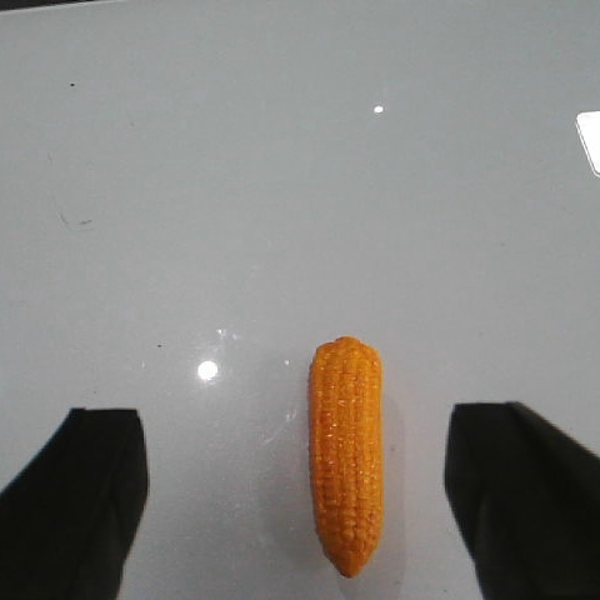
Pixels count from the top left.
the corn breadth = 4.0 cm
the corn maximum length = 13.5 cm
